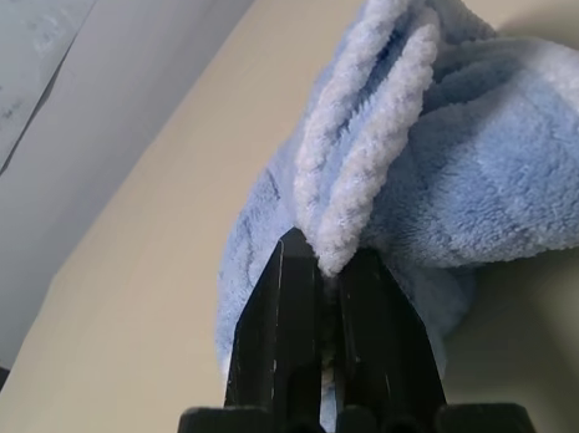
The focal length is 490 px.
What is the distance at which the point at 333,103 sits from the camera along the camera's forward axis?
0.369 feet

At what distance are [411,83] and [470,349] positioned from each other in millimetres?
87

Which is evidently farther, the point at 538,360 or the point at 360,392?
the point at 538,360

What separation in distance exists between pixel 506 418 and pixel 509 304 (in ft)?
0.295

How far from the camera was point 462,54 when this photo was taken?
0.401 feet

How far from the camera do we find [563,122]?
0.099m

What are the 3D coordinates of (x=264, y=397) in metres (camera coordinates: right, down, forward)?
(-0.004, 0.028, 0.076)

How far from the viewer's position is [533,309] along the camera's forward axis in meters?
0.140

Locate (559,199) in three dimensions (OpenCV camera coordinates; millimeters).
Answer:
(54, -3, 99)

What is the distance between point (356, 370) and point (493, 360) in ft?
0.263

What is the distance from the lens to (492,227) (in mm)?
106

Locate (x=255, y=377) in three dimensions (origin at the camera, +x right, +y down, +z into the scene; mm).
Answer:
(-6, 27, 82)

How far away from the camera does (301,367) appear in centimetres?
7.9

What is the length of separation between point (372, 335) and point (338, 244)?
0.025 m

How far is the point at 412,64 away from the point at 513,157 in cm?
2.8

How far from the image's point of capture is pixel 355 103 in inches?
4.40

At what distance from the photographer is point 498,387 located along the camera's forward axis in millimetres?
138

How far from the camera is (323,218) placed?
0.110 metres

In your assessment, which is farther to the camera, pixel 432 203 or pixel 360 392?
pixel 432 203

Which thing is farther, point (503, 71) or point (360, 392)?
point (503, 71)
